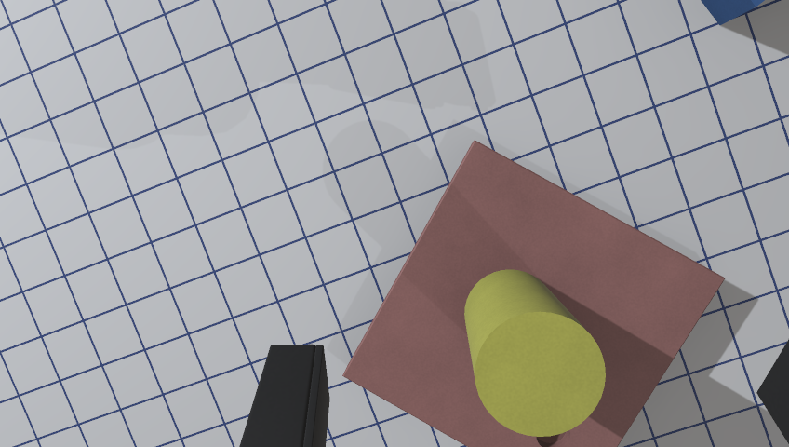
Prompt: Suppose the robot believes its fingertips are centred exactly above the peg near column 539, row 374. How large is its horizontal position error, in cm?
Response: 1.3

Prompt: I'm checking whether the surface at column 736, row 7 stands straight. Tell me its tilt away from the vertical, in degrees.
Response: 0

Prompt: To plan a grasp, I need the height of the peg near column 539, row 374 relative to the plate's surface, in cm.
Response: 6.4

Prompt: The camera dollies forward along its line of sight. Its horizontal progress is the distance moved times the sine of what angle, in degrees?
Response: 7

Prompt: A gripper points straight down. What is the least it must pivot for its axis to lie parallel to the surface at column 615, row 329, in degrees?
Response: 90

